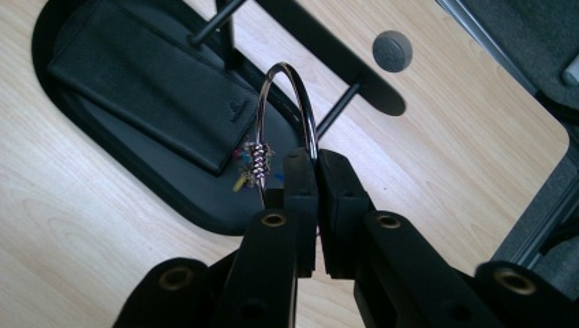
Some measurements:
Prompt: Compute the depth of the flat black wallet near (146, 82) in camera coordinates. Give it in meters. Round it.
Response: Around 0.30 meters

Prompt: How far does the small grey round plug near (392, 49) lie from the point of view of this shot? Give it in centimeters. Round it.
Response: Around 34 centimeters

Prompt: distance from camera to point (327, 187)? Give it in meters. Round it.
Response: Around 0.09 meters

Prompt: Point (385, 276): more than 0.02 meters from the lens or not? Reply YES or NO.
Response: YES

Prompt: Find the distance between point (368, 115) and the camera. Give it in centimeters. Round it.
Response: Around 34 centimeters

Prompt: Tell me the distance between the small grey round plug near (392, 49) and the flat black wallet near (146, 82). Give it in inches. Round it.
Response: Around 11 inches

